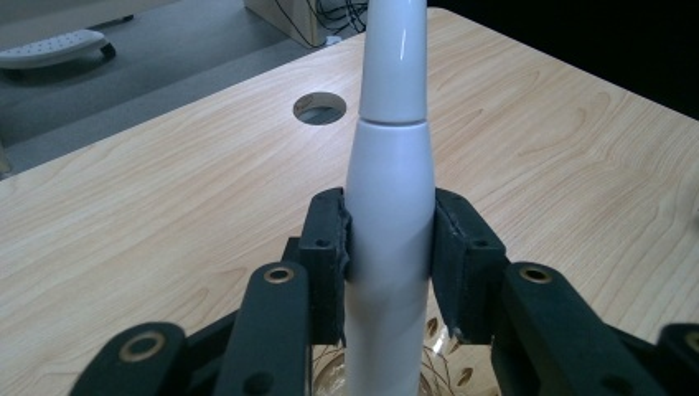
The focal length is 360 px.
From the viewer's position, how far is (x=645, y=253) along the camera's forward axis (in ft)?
0.758

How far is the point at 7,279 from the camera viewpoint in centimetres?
22.5

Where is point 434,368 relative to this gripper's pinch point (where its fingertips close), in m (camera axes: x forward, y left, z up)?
(0.069, -0.034, -0.080)

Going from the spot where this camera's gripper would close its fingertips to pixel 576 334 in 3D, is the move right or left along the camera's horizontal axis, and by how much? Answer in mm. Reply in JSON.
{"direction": "right", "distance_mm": 25}

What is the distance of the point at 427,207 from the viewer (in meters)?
0.093

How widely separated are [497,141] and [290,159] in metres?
0.171

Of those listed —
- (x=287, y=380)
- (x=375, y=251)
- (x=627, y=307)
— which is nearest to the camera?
(x=287, y=380)

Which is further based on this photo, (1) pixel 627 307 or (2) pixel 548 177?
(2) pixel 548 177

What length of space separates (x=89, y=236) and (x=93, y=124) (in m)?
1.296

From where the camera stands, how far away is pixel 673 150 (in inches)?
11.40

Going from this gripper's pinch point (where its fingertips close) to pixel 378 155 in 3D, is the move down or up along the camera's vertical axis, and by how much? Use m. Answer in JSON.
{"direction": "up", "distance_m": 0.018}

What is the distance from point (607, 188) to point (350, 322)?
25.4 centimetres

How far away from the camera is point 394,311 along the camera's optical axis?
9.6cm

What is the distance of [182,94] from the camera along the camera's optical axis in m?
1.365

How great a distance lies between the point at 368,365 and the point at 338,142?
21.8 centimetres

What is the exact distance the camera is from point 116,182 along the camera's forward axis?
275 mm

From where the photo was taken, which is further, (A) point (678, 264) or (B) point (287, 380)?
(A) point (678, 264)

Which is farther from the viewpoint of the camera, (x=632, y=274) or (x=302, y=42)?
(x=302, y=42)

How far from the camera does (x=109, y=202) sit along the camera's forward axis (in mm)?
263

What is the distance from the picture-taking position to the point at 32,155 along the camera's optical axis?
1.177 meters

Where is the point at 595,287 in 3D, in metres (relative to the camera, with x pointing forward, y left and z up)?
(0.216, -0.150, -0.055)

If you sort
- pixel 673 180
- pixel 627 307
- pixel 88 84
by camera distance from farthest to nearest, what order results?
1. pixel 88 84
2. pixel 673 180
3. pixel 627 307

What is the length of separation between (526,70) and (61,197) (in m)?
0.429

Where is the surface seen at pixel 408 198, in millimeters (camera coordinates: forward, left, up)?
(89, -14, 0)

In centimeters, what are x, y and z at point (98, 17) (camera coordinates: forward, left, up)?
(103.6, 73.5, 52.8)

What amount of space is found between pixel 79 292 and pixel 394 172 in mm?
230

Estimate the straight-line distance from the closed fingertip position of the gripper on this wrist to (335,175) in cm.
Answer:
16.6
